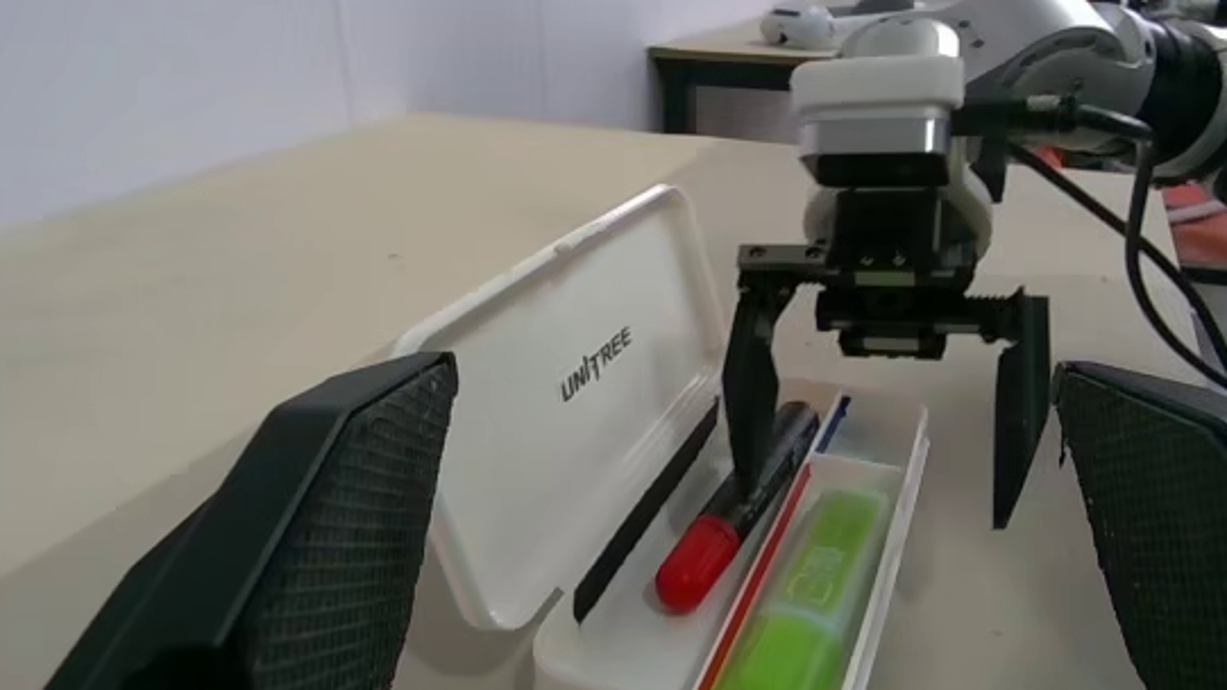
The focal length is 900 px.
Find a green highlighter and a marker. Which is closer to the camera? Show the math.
Green highlighter: at (779, 682), depth ≈ 23.5 cm
Marker: at (708, 545), depth ≈ 28.7 cm
Depths: 23.5 < 28.7
Answer: green highlighter
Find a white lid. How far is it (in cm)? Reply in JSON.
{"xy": [588, 352], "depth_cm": 30.9}
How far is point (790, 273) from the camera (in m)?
0.302
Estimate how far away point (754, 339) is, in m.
0.308
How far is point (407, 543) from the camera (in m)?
0.086
